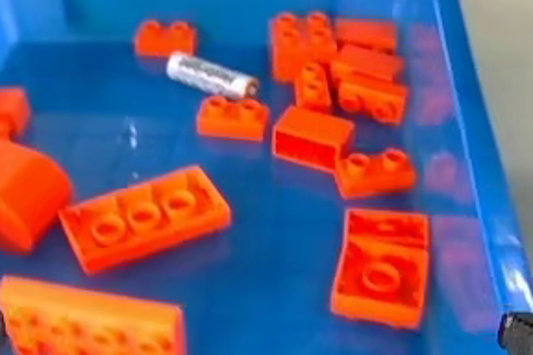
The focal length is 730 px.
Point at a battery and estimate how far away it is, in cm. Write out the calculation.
Location: (210, 78)
Edge pixels: (167, 62), (256, 95)
Size in the image = sqrt((256 - 167)**2 + (95 - 62)**2) = 95 px
True size ~ 4.5 cm
Distance = focal length * true size / size in the image = 730 * 4.5 / 95 = 34.6 cm
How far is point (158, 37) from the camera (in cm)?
36.0
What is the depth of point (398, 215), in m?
0.26
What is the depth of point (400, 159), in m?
0.29
